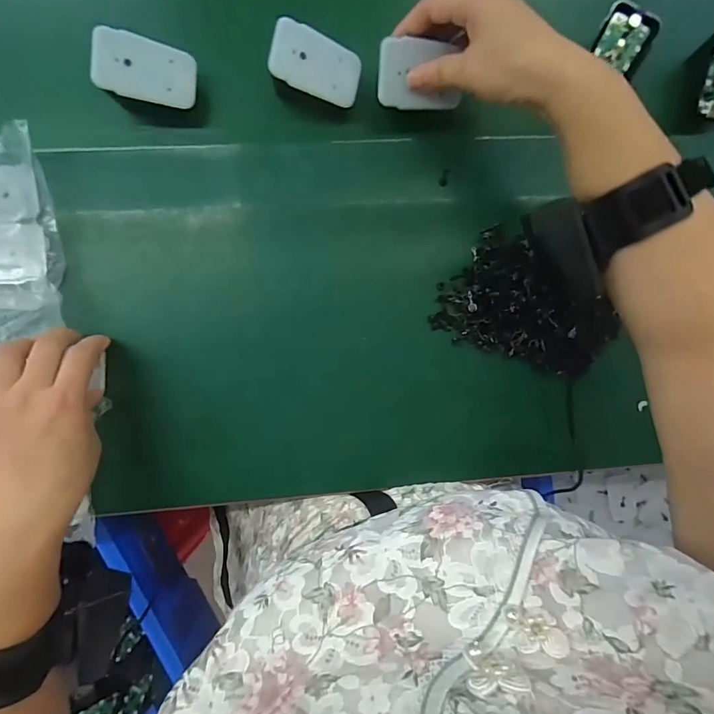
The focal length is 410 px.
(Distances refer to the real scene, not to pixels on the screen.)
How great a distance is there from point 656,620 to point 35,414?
34.1 centimetres

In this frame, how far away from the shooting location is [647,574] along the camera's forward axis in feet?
0.60

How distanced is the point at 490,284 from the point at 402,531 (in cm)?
21.9

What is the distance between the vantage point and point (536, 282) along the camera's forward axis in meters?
0.35

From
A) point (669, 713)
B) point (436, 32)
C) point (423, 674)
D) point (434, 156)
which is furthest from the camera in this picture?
point (434, 156)

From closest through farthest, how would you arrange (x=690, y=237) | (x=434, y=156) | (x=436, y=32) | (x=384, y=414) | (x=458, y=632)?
1. (x=458, y=632)
2. (x=690, y=237)
3. (x=436, y=32)
4. (x=434, y=156)
5. (x=384, y=414)

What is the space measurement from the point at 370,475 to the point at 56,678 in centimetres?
29.5

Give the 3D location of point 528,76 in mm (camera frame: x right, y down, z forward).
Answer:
(108, -178, 264)

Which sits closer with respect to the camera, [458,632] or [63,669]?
[458,632]

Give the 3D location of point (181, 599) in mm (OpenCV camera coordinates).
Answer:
(-225, 311, 519)

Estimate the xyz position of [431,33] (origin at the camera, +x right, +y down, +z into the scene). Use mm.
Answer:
(55, -238, 306)

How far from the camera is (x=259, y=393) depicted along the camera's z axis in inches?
16.96

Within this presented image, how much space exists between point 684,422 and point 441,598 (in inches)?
7.19

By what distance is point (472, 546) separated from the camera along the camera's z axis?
0.703ft

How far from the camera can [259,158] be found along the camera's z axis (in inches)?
14.50

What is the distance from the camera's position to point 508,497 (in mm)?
251

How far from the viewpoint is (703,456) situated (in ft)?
0.80

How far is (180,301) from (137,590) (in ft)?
1.12

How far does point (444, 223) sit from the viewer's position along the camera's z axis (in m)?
0.43

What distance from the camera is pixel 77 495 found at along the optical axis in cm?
26.3

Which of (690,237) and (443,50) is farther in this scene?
(443,50)

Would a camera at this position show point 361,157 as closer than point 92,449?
No

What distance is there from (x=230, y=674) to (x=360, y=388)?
30.4cm
